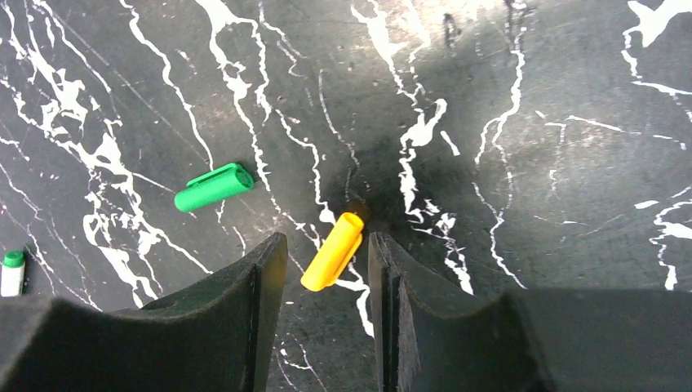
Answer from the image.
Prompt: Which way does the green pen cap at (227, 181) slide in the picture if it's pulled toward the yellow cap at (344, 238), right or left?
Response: right

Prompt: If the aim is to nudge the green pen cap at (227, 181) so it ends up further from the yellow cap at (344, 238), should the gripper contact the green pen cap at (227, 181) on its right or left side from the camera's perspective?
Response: right

